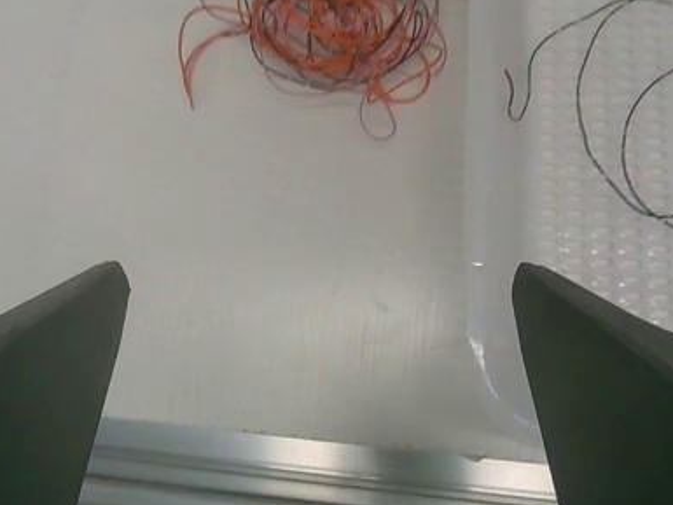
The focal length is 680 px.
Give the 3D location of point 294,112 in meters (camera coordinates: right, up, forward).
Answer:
(-0.028, 0.093, 0.446)

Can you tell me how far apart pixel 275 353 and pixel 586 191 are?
211 millimetres

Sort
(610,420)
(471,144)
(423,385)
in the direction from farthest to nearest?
(423,385) > (471,144) > (610,420)

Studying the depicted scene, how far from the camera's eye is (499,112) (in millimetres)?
333

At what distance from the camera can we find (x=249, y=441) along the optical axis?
0.41 meters

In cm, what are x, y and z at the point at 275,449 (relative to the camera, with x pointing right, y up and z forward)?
(-3.6, -11.5, 40.9)

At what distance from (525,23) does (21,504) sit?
0.42 metres

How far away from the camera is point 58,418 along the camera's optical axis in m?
0.11

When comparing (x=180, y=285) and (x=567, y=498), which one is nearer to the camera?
(x=567, y=498)

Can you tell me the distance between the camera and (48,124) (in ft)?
1.53

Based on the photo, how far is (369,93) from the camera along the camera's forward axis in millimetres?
442

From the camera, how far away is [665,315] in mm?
391

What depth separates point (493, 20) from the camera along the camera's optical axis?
1.108 ft

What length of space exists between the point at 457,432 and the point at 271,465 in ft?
0.36

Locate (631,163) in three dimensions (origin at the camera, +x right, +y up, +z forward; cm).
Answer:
(17.7, 5.4, 40.9)

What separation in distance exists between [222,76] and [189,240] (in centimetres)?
11.6

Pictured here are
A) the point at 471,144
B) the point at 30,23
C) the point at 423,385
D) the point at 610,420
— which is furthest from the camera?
the point at 30,23

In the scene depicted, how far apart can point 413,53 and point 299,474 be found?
10.68 inches

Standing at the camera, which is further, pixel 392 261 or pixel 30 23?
pixel 30 23

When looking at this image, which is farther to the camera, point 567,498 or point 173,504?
point 173,504

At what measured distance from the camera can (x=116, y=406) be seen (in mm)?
425

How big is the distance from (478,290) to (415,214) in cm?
11.8

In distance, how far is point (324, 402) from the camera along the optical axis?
1.347 ft
